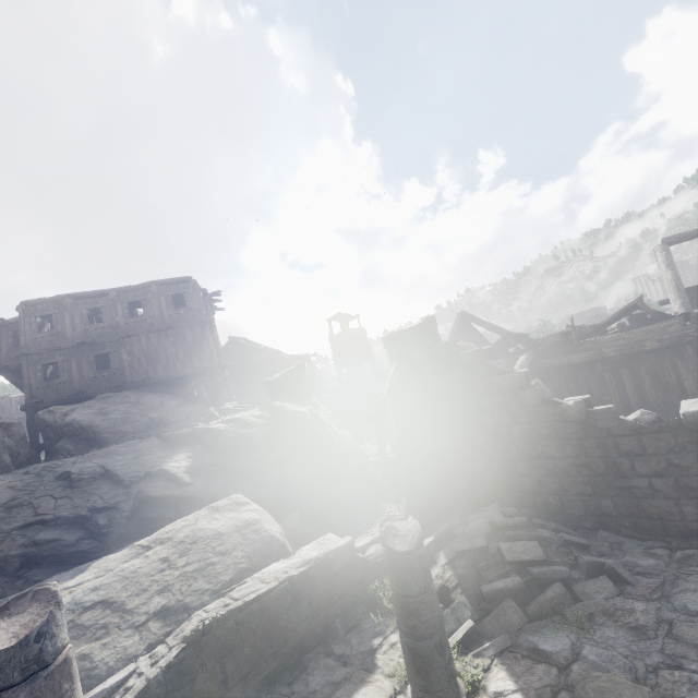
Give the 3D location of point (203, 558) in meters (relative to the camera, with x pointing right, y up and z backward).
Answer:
(-3.29, -4.74, -7.88)

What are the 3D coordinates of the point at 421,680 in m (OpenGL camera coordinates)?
(0.90, -4.11, -4.34)

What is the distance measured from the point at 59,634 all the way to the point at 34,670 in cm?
19

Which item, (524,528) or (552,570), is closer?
(552,570)

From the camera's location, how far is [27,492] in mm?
11047

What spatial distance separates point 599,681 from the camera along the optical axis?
396 cm

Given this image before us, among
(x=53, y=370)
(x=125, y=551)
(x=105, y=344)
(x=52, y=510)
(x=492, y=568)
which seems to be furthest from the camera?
(x=53, y=370)

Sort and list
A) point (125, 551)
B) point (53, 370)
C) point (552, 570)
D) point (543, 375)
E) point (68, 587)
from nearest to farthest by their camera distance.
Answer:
1. point (552, 570)
2. point (68, 587)
3. point (125, 551)
4. point (543, 375)
5. point (53, 370)

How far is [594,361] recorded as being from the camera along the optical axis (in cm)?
1237

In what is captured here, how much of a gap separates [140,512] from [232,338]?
27181mm

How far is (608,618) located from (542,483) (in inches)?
126

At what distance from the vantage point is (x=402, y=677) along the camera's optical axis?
487 cm

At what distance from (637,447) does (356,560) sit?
6030mm

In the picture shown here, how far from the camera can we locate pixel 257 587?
6.00m

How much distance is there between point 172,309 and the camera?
2081 centimetres

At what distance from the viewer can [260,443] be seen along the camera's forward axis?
13.9m

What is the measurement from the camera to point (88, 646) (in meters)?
6.14

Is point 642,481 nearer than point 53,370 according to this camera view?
Yes

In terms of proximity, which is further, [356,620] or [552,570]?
[356,620]

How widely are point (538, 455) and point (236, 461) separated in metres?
10.7

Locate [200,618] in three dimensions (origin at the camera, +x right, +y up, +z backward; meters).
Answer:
(-2.18, -3.96, -5.12)

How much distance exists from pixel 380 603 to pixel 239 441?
29.6 ft

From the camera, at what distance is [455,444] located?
9602 mm
